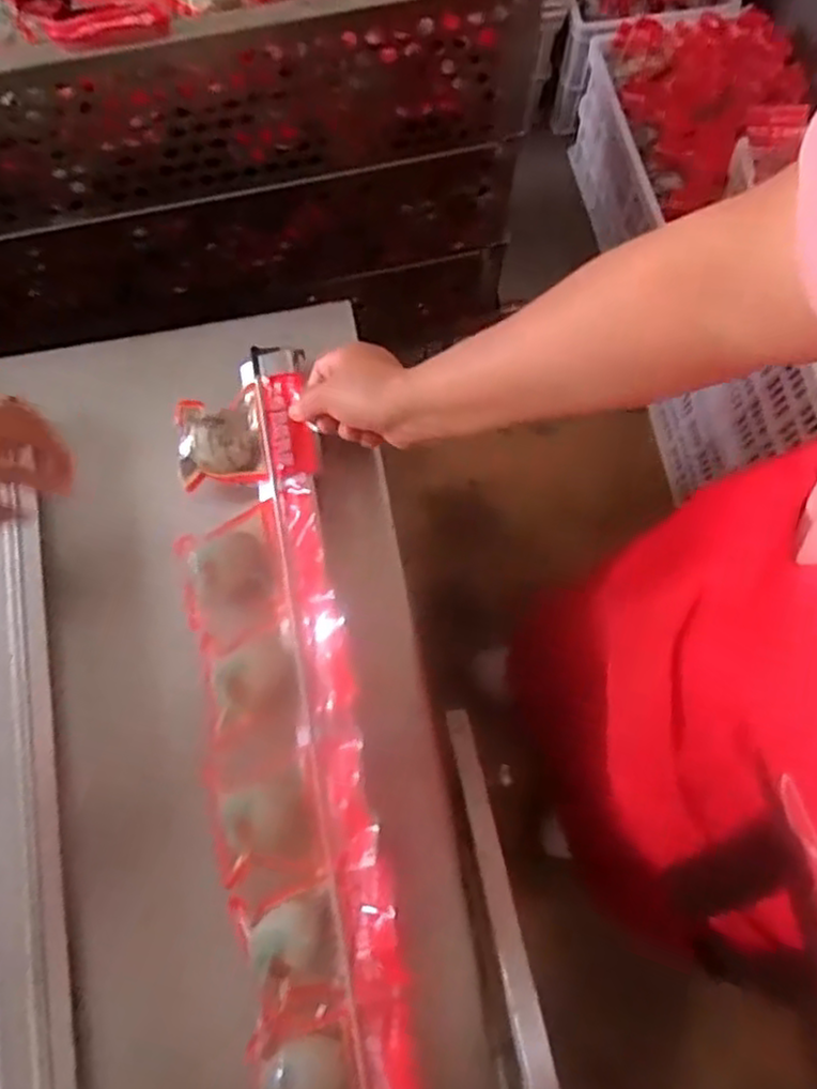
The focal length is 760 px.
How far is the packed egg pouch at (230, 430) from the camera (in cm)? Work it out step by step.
Edges: (179, 466), (318, 443)
Physical size ~ 11.3 cm
Apparent size = sqrt((318 - 179)**2 + (466 - 443)**2) = 141 px
Depth = focal length * physical size / apparent size = 760 * 11.3 / 141 = 60.9 cm
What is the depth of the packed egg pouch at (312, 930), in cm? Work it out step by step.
Edges: (244, 941), (396, 910)
Physical size ~ 10.5 cm
Apparent size = sqrt((396 - 244)**2 + (941 - 910)**2) = 155 px
Depth = focal length * physical size / apparent size = 760 * 10.5 / 155 = 51.5 cm
